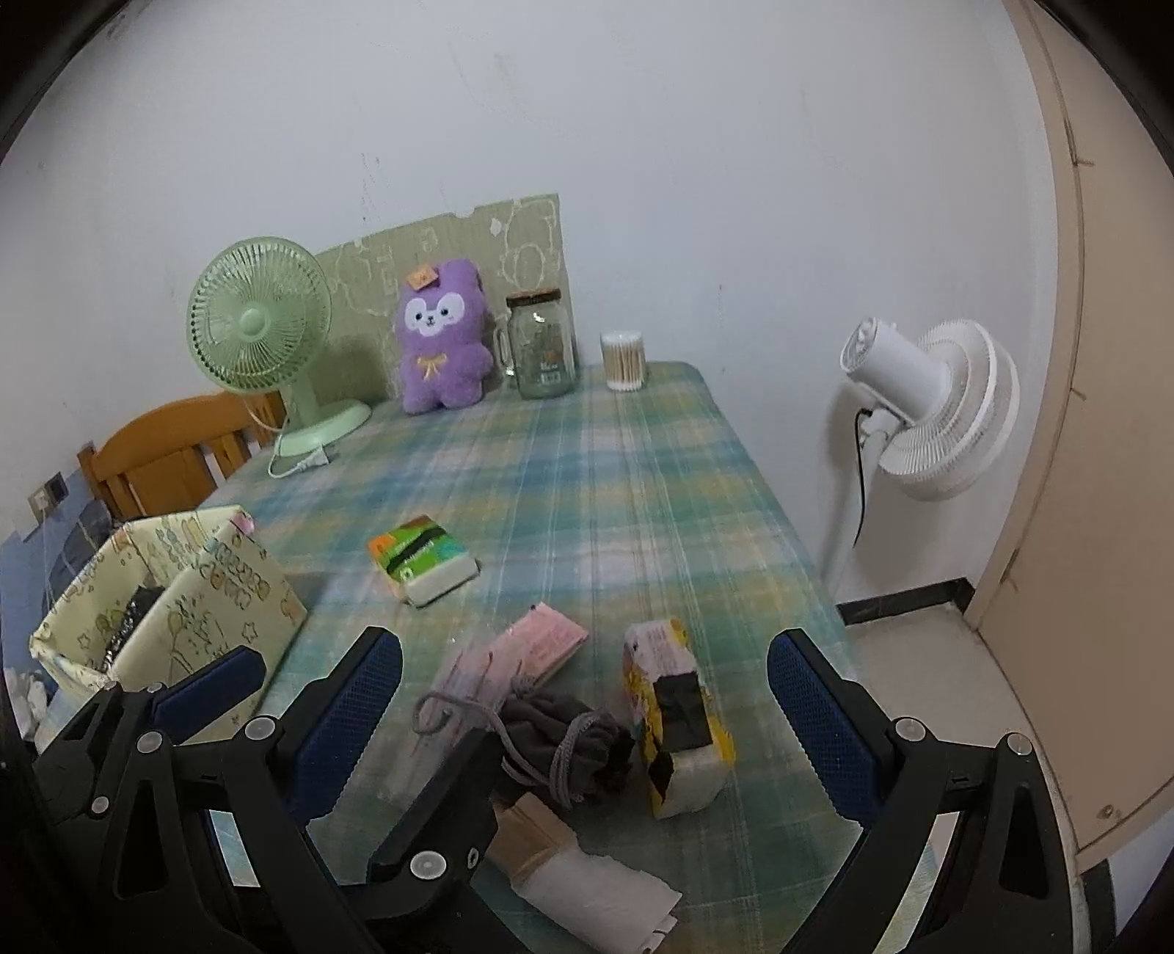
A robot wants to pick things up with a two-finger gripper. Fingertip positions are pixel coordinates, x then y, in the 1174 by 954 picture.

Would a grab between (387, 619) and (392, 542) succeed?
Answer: No

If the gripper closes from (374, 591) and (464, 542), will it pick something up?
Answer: Yes

